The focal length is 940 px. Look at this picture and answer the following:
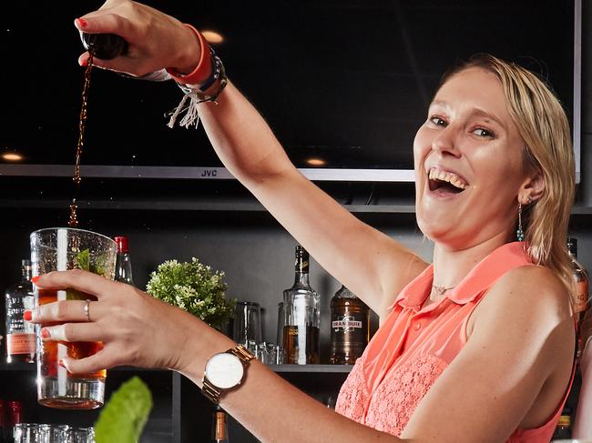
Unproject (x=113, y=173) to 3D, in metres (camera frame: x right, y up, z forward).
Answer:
(-0.49, 0.13, 2.51)

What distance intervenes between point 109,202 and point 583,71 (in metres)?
1.35

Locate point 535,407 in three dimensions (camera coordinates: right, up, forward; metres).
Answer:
(0.29, -0.23, 1.14)

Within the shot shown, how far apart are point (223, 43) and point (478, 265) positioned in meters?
1.45

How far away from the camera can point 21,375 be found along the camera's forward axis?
244 centimetres

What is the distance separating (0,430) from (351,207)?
3.43 ft

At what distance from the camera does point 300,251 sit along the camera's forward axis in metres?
2.31

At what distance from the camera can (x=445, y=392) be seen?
1.00 m

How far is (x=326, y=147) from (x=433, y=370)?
1.37 m

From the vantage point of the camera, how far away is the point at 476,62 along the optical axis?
55.1 inches

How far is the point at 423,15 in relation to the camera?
100 inches

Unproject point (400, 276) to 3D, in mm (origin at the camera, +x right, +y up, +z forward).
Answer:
(163, -86, 1474)

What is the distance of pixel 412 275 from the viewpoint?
1.47 m

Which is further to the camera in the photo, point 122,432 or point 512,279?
point 512,279

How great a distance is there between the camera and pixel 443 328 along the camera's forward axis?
1.26 meters

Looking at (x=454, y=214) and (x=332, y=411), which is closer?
(x=332, y=411)

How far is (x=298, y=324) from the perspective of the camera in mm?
2383

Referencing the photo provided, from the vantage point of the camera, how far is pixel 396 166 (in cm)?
250

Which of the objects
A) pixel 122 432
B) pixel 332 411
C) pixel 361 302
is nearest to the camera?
pixel 122 432

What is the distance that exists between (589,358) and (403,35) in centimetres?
120

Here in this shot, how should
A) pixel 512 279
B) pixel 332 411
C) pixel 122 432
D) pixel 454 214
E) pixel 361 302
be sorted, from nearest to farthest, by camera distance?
pixel 122 432 < pixel 332 411 < pixel 512 279 < pixel 454 214 < pixel 361 302

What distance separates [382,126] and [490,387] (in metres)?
1.57

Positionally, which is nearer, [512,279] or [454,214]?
[512,279]
